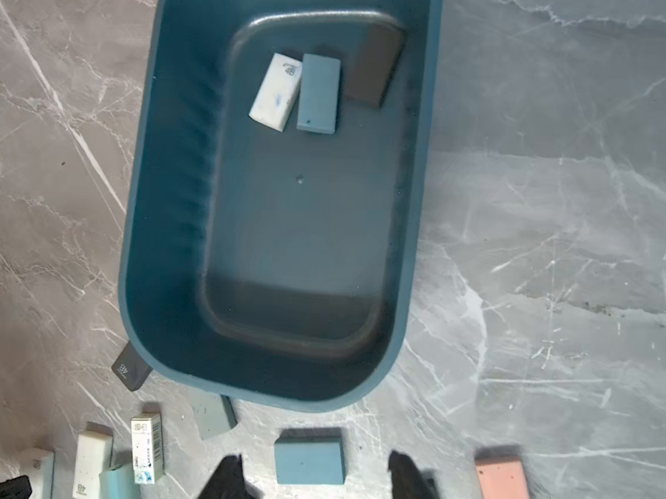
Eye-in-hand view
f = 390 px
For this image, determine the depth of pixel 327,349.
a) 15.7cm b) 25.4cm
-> b
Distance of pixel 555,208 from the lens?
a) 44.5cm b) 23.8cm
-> b
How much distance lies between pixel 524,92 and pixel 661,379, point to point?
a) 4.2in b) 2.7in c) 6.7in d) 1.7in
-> c
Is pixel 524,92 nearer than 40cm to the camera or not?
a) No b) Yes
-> b
